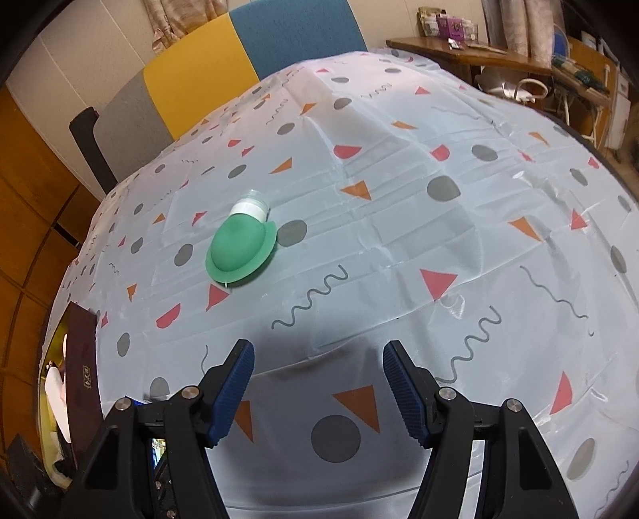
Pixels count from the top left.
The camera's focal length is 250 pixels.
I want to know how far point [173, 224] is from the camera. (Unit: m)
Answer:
About 0.305 m from the camera.
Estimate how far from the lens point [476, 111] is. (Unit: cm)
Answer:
Its depth is about 22.9 cm.
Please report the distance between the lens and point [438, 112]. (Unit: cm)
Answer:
Looks like 24.4 cm.
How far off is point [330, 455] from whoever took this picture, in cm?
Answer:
Its depth is about 12.2 cm.
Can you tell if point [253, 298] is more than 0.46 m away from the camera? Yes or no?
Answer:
no
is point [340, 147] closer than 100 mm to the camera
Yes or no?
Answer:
no
